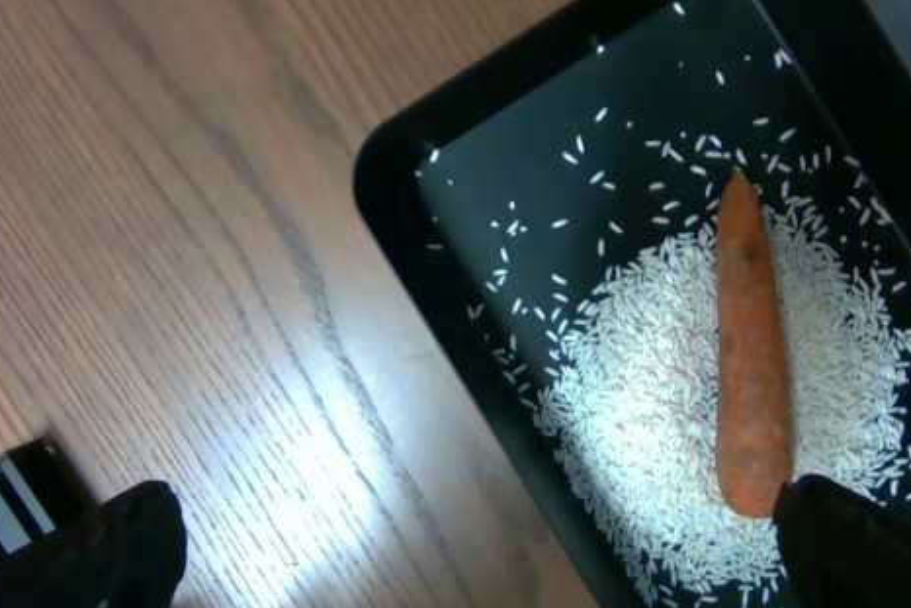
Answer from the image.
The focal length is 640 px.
Sideways bump of the carrot with the gripper: trailing edge is right or left, camera view? Answer: left
Assuming grippers parked at each side edge of the image and the closer one picks things up, will the right gripper pick up the carrot? Answer: yes
